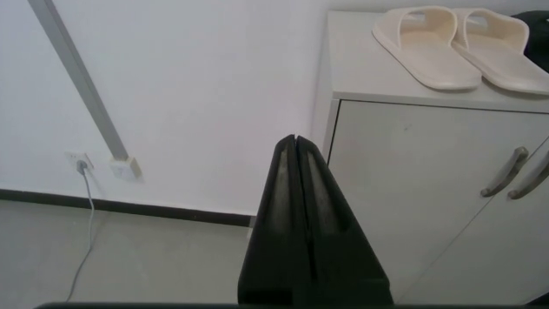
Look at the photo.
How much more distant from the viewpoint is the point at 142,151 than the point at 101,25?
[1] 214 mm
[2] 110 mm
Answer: 1
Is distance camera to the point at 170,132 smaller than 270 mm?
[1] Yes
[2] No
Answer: 2
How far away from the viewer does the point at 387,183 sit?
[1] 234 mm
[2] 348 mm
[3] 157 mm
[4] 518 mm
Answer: 2
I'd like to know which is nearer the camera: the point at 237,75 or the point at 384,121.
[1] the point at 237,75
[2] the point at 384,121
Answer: 2
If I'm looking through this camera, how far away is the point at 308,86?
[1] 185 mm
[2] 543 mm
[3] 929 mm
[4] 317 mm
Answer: 2
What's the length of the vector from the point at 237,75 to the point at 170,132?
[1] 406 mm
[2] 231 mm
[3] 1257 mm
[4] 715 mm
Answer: 2
